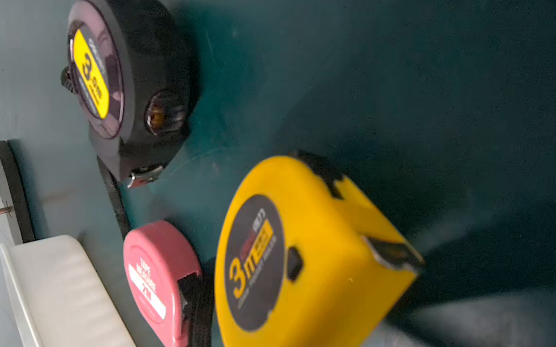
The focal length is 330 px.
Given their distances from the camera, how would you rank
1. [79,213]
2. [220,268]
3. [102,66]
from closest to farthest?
[220,268] → [102,66] → [79,213]

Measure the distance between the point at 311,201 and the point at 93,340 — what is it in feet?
0.852

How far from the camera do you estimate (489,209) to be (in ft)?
0.272

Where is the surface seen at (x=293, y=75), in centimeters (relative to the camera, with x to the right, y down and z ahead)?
(0.4, -2.9, 11.1)

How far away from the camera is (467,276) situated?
8.8 cm

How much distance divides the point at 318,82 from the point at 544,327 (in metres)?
0.079

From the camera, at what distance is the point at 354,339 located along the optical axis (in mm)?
70

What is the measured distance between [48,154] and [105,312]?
0.181 metres

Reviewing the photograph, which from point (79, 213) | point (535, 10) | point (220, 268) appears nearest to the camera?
point (535, 10)

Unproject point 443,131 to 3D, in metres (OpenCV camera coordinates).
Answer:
(0.039, -0.009, 0.087)

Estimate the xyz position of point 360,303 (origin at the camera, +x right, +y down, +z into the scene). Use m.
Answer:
(0.016, 0.024, 0.066)

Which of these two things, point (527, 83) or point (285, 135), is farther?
point (285, 135)

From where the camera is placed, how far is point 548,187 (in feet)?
0.249

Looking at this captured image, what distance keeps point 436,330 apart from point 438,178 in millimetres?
40

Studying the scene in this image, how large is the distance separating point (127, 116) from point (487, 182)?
0.115 meters

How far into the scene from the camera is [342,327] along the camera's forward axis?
0.068 metres

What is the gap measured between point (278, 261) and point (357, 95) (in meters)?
0.050

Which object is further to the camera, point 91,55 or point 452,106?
point 91,55

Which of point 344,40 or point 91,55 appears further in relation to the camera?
point 91,55

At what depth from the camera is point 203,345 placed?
146 millimetres

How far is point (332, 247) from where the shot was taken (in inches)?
2.56

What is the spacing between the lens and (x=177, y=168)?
166 mm

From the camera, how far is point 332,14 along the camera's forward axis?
10.0 cm
